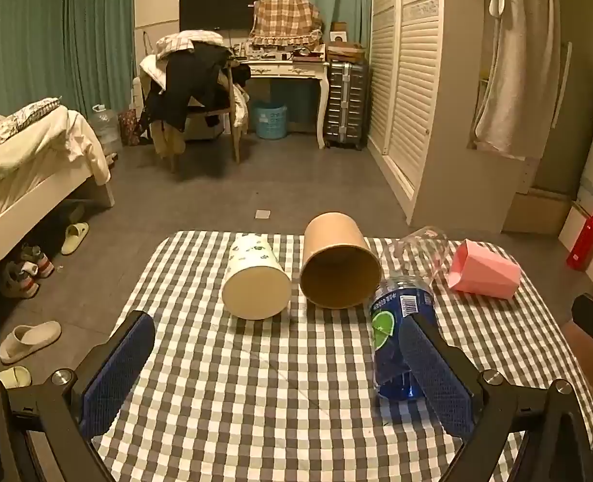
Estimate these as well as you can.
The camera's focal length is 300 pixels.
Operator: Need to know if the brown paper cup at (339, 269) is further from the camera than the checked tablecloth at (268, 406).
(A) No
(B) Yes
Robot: B
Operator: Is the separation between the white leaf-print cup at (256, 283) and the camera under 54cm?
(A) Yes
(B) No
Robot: A
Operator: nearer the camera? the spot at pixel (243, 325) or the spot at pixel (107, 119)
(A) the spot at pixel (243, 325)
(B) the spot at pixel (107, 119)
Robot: A
